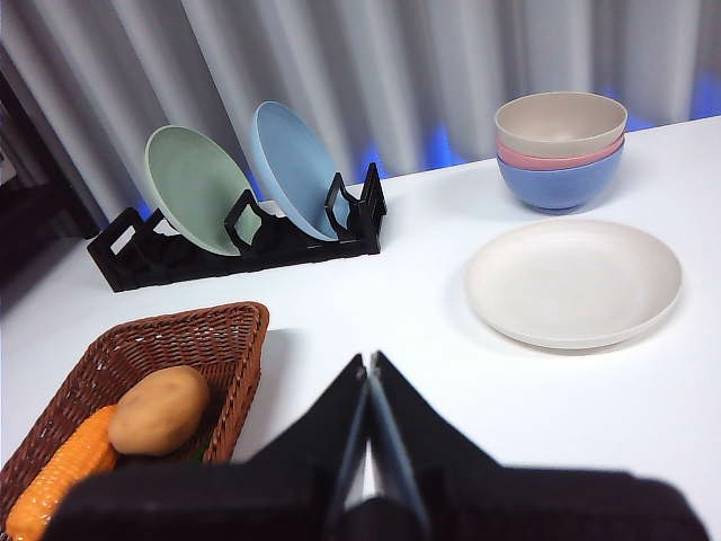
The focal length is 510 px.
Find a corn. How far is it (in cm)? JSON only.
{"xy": [86, 453], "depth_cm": 40.2}
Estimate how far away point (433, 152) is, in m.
0.822
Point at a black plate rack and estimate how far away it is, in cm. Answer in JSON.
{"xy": [153, 258], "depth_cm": 71.7}
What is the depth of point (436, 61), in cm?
74.5
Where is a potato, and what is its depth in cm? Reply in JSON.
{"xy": [159, 414], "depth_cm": 40.7}
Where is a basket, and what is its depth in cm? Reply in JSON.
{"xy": [216, 340], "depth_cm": 51.6}
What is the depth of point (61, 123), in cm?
81.1
